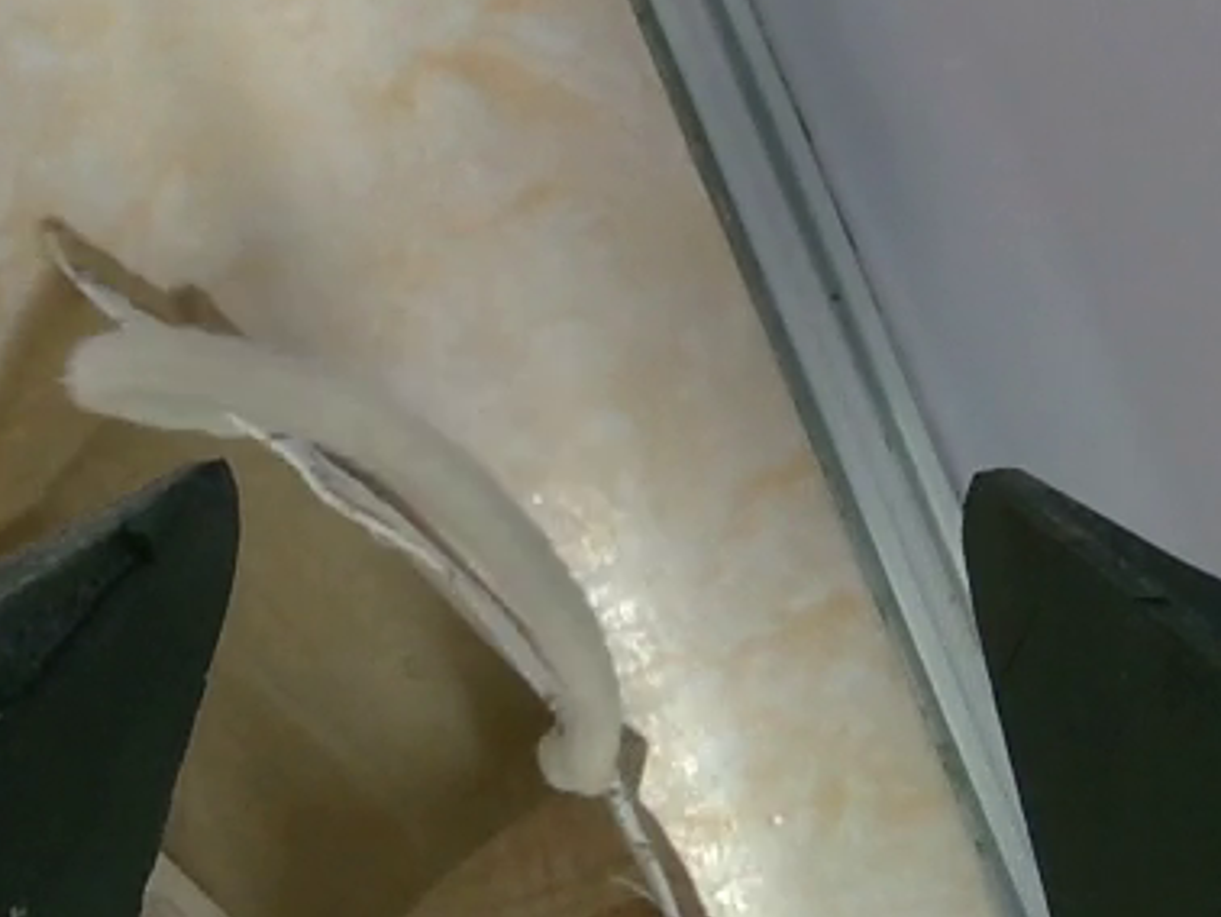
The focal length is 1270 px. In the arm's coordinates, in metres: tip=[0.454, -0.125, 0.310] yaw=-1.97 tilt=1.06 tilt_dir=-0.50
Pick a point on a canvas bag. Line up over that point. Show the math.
Canvas bag: at (369, 818)
Spot straight below the gripper: (454, 504)
Gap right in the picture: about -0.024 m
Gap up in the picture: about -0.101 m
Picture right, in the arm's axes = (cos(yaw), sin(yaw)) = (cos(-1.97), sin(-1.97)) = (-0.389, -0.921)
Picture up, in the arm's axes = (-sin(yaw), cos(yaw)) = (0.921, -0.389)
Move = gap right * picture right + gap up * picture up = -0.024 * (-0.389, -0.921) + (-0.101) * (0.921, -0.389) = (-0.084, 0.061) m
Target = tip + move = (0.454, -0.125) + (-0.084, 0.061) = (0.370, -0.064) m
Length of the move = sqrt((-0.084)^2 + 0.061^2) = 0.104 m
Lined up before moving (within 0.02 m)? 0.104 >= 0.02, so no
